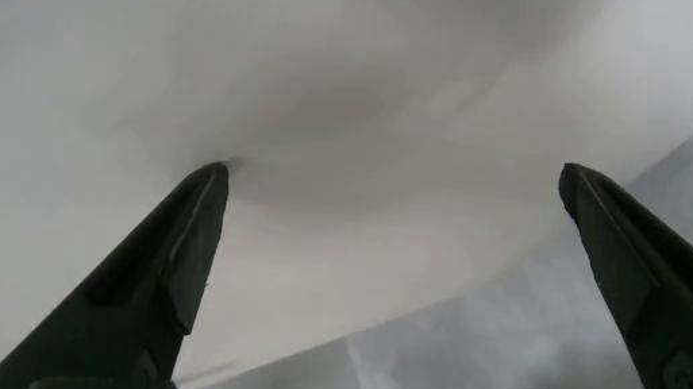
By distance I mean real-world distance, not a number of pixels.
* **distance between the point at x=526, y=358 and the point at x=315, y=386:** 392 mm
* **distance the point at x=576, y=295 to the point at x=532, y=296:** 63 mm
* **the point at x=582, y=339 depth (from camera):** 608 mm
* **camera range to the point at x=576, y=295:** 608 mm
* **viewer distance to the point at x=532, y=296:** 653 mm
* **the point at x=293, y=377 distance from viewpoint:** 819 mm
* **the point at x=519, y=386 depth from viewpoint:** 687 mm
